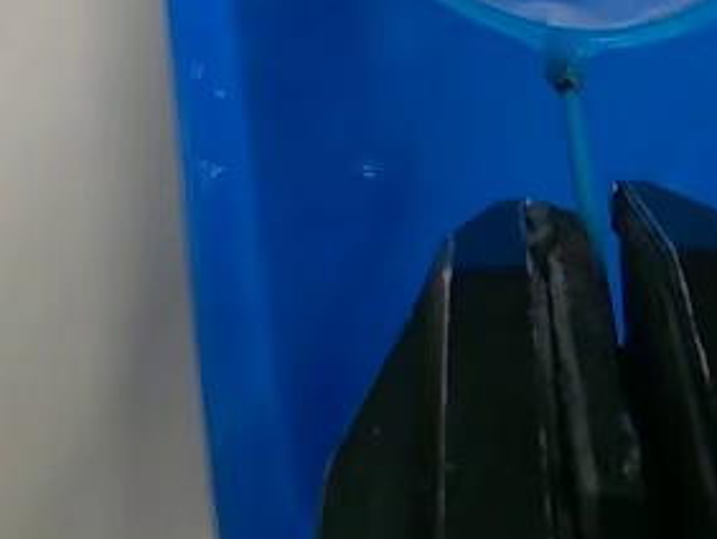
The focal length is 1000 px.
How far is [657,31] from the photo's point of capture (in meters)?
0.17

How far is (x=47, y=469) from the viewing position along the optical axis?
0.710 feet

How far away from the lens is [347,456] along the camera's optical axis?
0.07 m

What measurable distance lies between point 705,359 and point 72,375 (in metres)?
0.18

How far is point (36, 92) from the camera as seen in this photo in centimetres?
24.1

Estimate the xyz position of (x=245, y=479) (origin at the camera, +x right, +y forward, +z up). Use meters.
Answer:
(-0.016, 0.153, -0.029)

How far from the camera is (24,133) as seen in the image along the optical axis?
23.8 cm

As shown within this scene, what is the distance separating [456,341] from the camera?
0.07m

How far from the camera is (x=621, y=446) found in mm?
63

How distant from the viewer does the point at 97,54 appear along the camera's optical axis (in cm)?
24.4

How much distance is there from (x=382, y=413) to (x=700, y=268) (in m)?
0.03

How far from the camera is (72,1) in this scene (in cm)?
24.8

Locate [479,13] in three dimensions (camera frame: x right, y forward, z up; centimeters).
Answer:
(2.1, 17.3, 4.5)

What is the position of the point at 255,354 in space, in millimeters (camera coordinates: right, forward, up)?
(-15, 158, -12)

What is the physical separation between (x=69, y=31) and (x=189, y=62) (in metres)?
0.08
